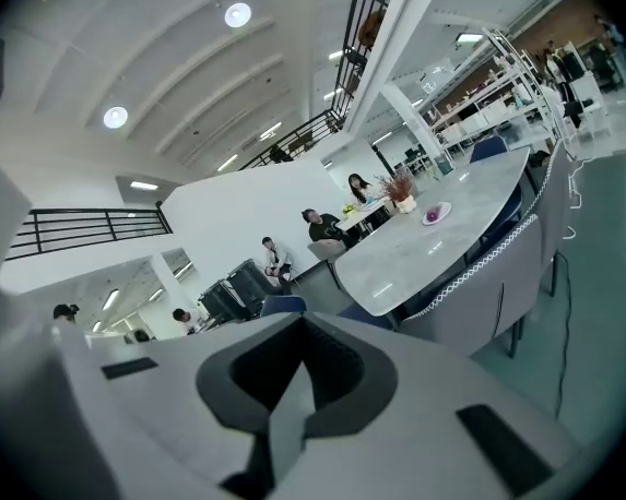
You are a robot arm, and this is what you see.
- how far away is the flower vase from the camera in this shot
In metres, please. Reply in plain English. It may not be in the frame, in which case answer unknown.
- 0.87 m, roughly.
- Looking at this photo, what's the depth of point <374, 106>, in metres? Reply in plain English.
- Looks like 3.03 m.
- From where this photo was taken, how far away is point <252, 197>, in metres? Reply in plain English.
- 3.43 m or so.
